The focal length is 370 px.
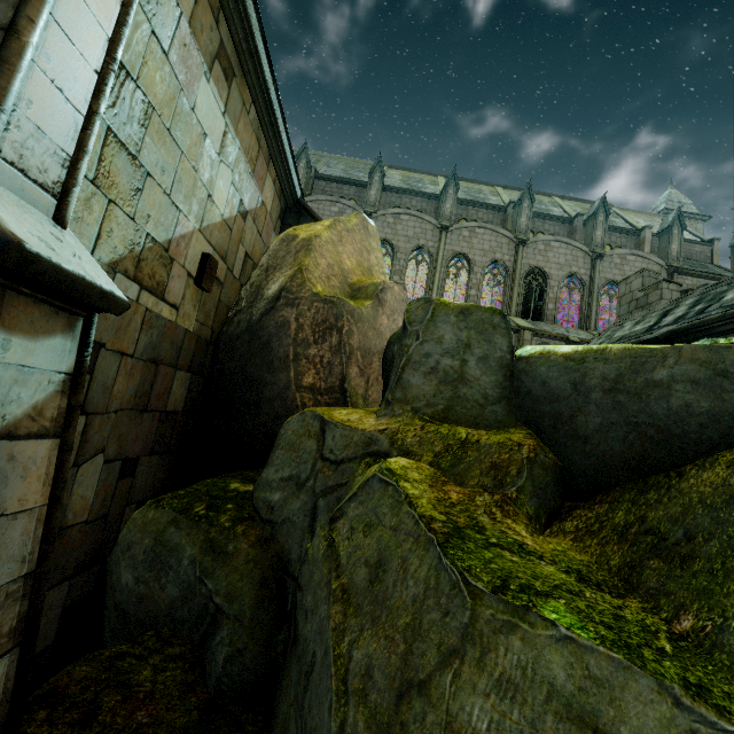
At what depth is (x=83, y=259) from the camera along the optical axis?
2.15 meters

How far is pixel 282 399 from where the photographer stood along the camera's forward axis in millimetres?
4406

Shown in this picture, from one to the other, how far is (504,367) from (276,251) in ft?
14.3

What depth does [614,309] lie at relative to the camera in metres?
34.8

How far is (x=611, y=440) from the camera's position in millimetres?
2279

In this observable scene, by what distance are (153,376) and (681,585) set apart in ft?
17.5

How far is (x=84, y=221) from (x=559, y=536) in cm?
449

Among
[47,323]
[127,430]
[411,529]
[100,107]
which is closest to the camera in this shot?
[411,529]

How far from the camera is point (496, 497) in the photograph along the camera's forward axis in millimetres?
2086

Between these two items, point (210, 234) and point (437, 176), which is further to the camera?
point (437, 176)

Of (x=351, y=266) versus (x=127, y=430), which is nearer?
(x=127, y=430)

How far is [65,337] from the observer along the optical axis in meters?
2.08

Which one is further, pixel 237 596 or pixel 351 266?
pixel 351 266

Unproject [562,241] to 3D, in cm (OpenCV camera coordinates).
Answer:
(1531, -983, 2873)

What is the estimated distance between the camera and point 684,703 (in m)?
1.02

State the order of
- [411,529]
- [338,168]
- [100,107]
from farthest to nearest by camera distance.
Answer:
1. [338,168]
2. [100,107]
3. [411,529]

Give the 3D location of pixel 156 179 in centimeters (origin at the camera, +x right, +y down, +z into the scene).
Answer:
(-241, -215, 421)

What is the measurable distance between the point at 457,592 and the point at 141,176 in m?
4.78

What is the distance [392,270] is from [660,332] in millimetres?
20374

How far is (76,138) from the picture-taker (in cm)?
227

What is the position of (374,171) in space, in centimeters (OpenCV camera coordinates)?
(59, -1553, 2914)

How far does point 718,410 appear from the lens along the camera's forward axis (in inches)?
78.2

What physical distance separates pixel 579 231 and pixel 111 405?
121 ft
